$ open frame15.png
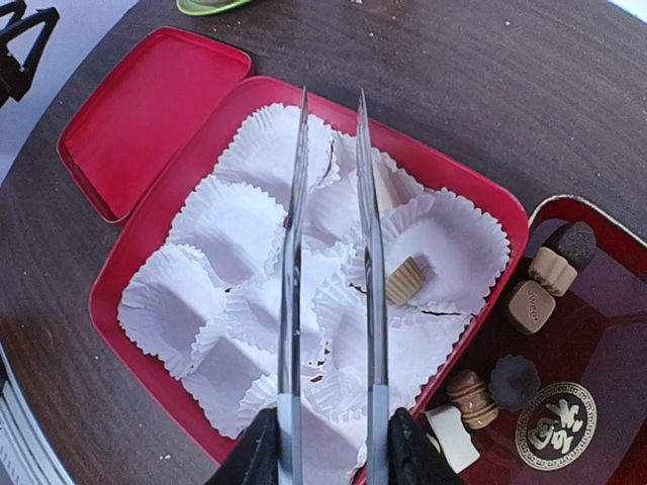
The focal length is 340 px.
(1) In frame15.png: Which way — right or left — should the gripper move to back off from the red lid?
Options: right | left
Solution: right
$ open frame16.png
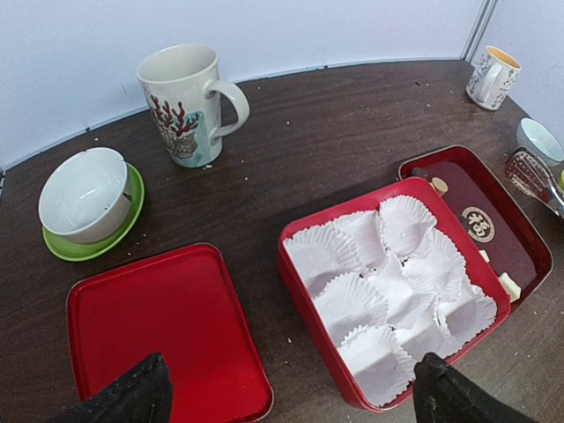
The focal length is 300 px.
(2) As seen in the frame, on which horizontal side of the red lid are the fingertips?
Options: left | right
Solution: right
